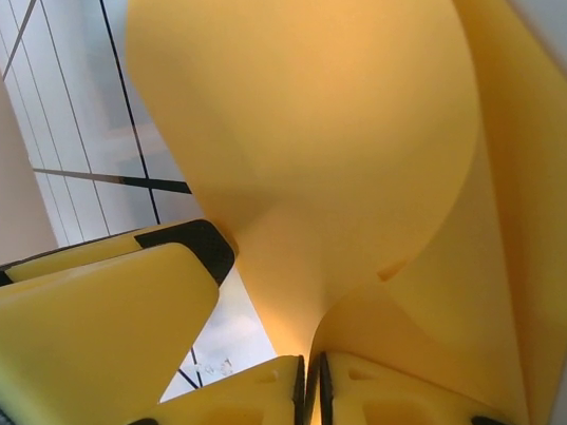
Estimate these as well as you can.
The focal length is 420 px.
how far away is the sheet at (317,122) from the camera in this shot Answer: 77 mm
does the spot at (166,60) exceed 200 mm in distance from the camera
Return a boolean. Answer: false
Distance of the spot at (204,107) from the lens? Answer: 109 mm
